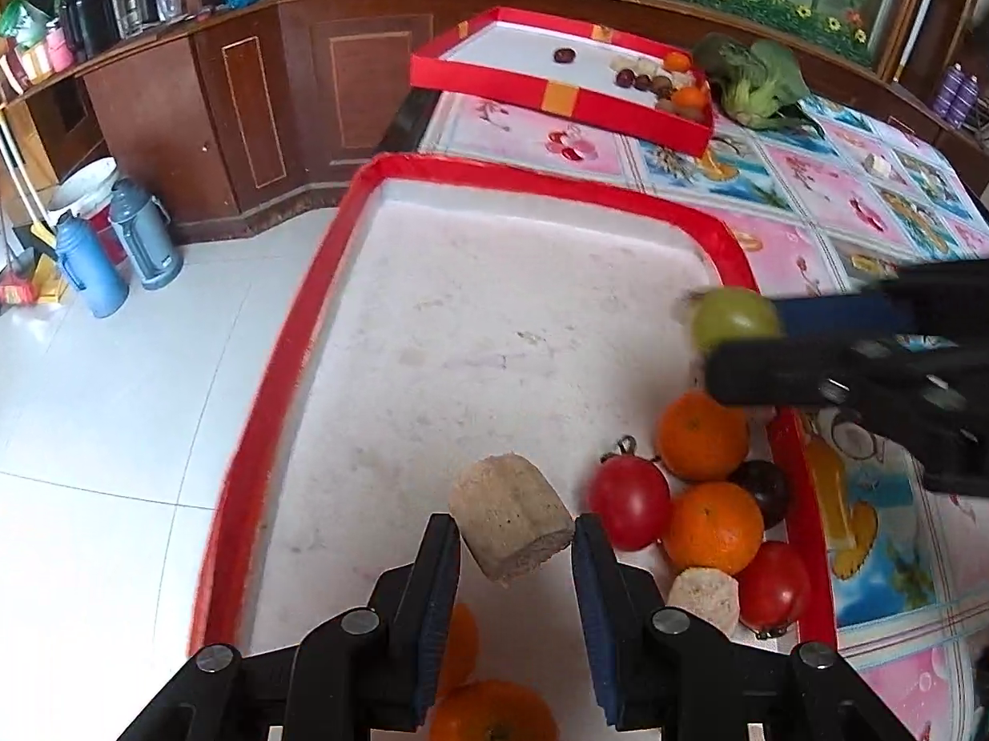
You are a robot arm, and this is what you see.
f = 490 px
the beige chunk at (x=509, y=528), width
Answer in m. That'd be about 0.024 meters.
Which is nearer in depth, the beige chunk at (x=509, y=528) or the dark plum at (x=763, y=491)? The beige chunk, by the look of it.
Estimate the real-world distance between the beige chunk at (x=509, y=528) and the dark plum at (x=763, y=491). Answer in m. I get 0.114 meters.
